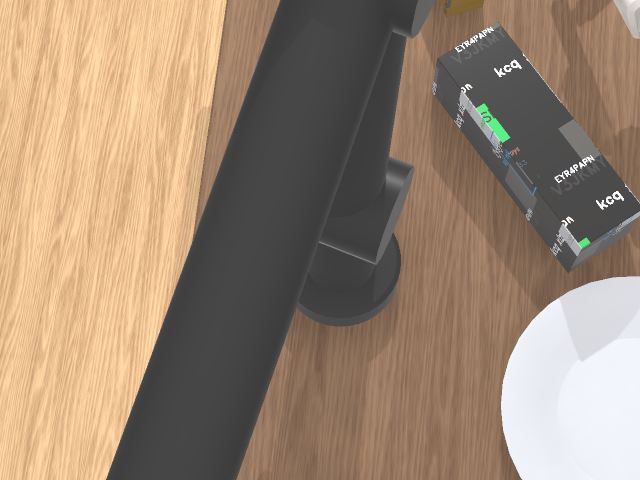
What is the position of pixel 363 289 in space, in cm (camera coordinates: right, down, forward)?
(3.7, 4.2, 115.2)

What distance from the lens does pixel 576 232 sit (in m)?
1.131

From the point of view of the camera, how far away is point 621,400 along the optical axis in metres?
1.151

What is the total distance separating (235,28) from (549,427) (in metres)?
0.465

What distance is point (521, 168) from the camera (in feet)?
3.771

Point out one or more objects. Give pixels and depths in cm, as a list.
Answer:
- box [534,147]: 115.5 cm

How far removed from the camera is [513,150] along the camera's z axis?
1.155 m

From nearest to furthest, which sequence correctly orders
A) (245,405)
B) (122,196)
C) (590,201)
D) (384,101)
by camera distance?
1. (245,405)
2. (384,101)
3. (590,201)
4. (122,196)

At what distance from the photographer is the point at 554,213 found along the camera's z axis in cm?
113.7

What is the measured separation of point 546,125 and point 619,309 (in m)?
0.170

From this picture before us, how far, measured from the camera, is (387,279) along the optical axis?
115.4 centimetres

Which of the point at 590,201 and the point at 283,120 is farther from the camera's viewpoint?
the point at 590,201

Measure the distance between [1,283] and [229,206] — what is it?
1.275m

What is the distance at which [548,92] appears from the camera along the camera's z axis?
1171mm

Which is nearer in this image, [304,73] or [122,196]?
[304,73]

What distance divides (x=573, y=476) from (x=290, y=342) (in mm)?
263

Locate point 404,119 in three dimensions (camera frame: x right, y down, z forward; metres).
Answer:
(0.077, -0.110, 1.240)

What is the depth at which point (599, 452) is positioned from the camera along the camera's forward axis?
44.76 inches
